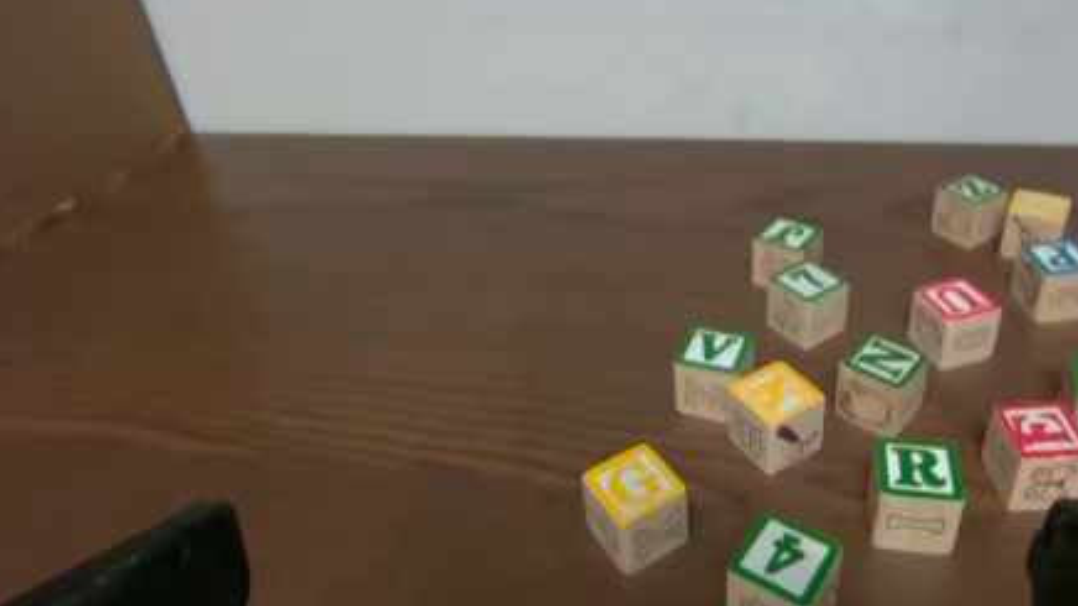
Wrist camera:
**Question:** Which way, right or left, should the small green-lettered wooden cube at [913, 488] be shifted to be centred horizontally in the image?
**Answer:** Left

**Question:** Looking at this image, is the small green-lettered wooden cube at [913, 488] too wide for a gripper whose fingers open to 8 centimetres? True or false?
**Answer:** False

